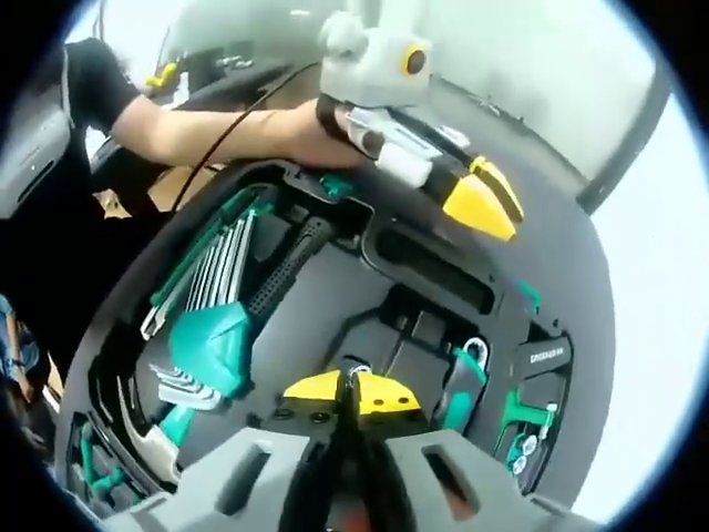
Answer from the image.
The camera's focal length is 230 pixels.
Q1. Do you think the spot at (522, 304) or the spot at (317, 330) is closer to the camera?
A1. The spot at (317, 330)

Q2. Find the depth of the spot at (299, 167).
A2. Approx. 19.5 cm

Q3. What is the Euclidean distance between the spot at (317, 330) and the spot at (299, 167)?
A3. Approx. 14.3 cm

Q4. How far from the spot at (503, 193) is the spot at (441, 306)?
A4. Approx. 9.4 cm

Q5. Please report the distance between the lens and the spot at (365, 113).
A5. Approx. 13.7 cm

Q6. Estimate the camera's range to the spot at (326, 68).
A6. Approx. 13.0 cm

